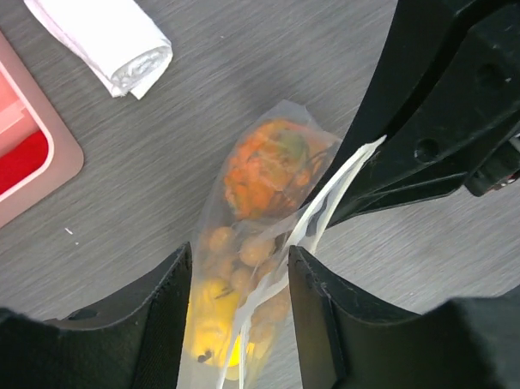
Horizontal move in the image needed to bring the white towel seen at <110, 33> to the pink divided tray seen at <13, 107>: left.
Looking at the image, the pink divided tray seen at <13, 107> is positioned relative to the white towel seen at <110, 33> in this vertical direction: down.
